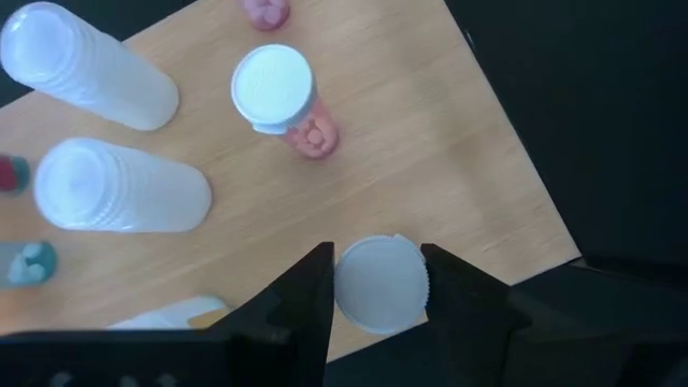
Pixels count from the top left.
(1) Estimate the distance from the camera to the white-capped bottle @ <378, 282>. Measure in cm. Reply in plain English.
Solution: The distance from the camera to the white-capped bottle @ <378, 282> is 9.7 centimetres.
